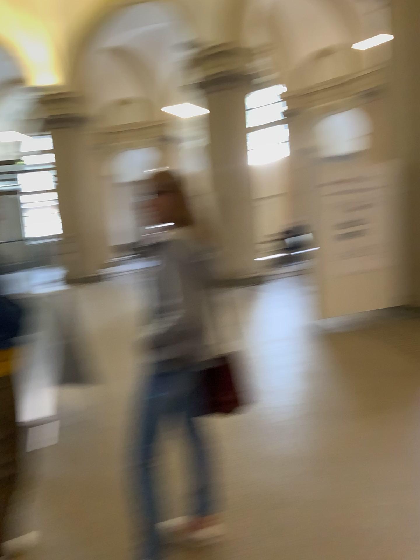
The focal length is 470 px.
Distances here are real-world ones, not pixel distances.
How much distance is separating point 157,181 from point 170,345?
25.8 inches

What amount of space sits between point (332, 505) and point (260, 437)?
81 centimetres

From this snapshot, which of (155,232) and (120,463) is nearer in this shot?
(155,232)

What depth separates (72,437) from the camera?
3.27m

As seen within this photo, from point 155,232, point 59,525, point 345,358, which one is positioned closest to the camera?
point 155,232

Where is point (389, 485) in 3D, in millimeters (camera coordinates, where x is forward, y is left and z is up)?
(2422, -923, -1072)

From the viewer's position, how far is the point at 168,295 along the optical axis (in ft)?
5.59

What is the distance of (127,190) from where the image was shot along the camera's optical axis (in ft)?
6.36

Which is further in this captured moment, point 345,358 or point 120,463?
point 345,358

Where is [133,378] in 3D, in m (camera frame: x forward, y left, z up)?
(1.84, 0.30, -0.39)

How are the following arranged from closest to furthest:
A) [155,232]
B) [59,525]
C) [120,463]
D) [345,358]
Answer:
1. [155,232]
2. [120,463]
3. [59,525]
4. [345,358]

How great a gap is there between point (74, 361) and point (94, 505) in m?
1.91

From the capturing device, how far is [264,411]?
348 cm

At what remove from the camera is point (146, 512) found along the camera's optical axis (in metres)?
1.86

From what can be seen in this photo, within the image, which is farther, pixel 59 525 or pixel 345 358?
pixel 345 358

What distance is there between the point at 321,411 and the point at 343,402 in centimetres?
22

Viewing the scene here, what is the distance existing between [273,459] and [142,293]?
1.59 meters

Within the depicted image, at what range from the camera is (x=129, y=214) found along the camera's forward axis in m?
1.92

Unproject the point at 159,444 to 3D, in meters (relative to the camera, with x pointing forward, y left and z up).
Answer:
(3.03, 0.33, -1.07)

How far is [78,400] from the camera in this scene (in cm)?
396

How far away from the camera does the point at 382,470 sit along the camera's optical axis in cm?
257

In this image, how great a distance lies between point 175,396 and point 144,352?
289 mm

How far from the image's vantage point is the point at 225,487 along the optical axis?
2.52 meters
